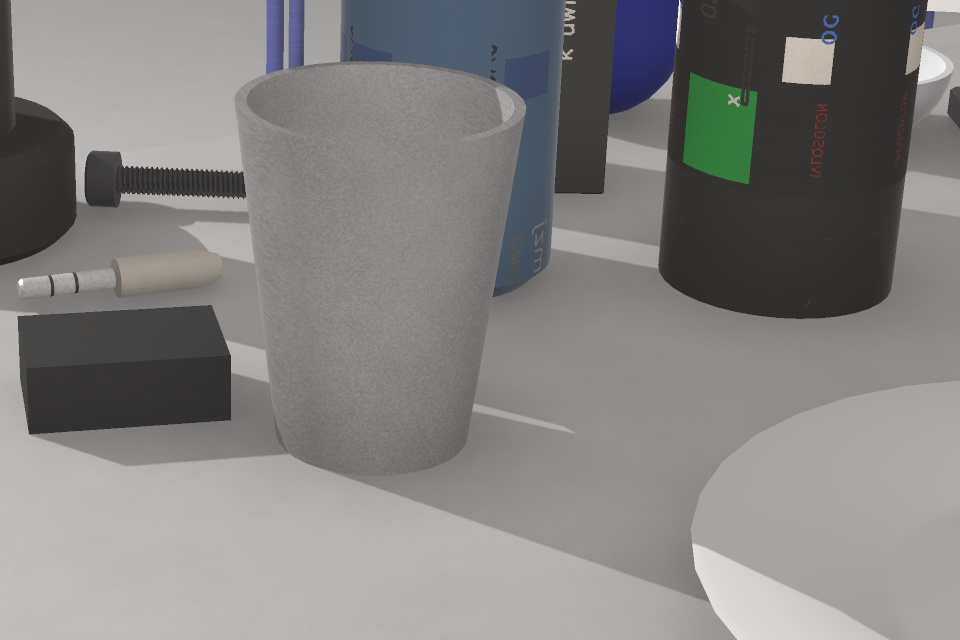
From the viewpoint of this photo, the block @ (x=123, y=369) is 57.4 centimeters away.
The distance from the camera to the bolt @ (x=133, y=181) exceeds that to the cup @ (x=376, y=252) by 20.5 centimeters.
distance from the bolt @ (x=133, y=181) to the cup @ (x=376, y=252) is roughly 22.7 centimeters
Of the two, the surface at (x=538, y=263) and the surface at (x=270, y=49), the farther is the surface at (x=270, y=49).
